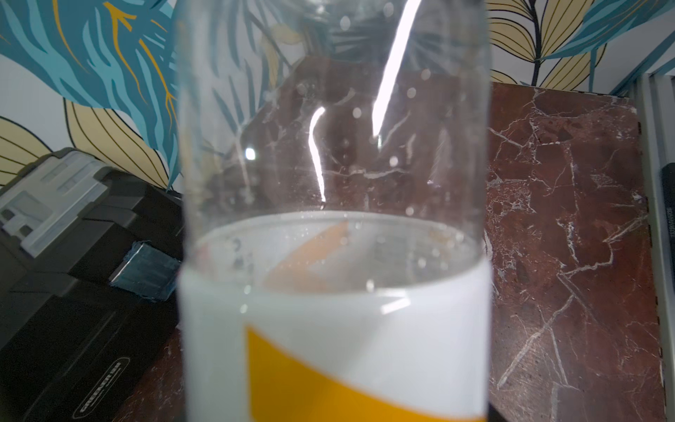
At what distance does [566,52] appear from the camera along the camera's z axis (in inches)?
18.28

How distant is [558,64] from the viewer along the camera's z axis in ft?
1.586

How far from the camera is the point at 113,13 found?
0.344m

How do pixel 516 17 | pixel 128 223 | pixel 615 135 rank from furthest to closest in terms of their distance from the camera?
pixel 516 17
pixel 615 135
pixel 128 223

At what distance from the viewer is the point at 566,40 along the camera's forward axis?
1.481ft

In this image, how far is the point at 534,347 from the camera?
0.896ft

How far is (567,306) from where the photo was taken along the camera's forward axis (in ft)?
0.944

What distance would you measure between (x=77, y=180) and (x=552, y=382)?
557mm

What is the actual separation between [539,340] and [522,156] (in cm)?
27.1

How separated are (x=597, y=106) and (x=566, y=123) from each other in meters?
0.071

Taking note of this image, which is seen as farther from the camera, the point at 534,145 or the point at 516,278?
the point at 534,145

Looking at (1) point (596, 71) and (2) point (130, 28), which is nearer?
(2) point (130, 28)

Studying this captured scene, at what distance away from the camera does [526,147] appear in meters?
0.408

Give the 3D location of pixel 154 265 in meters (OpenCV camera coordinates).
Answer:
(-0.211, 0.060, 0.273)

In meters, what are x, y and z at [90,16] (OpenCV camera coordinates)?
(-0.341, -0.249, 0.326)

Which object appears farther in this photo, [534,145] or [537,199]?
[534,145]

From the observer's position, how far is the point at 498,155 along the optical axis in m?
0.411

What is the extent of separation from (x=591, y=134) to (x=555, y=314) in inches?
12.41

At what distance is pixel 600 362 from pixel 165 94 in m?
0.716

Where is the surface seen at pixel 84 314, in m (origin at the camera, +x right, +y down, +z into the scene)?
(-0.249, 0.097, 0.233)

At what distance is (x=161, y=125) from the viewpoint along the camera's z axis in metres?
0.437

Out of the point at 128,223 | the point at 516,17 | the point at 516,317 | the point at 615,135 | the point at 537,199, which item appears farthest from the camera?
the point at 516,17

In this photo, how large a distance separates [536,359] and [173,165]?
638 millimetres
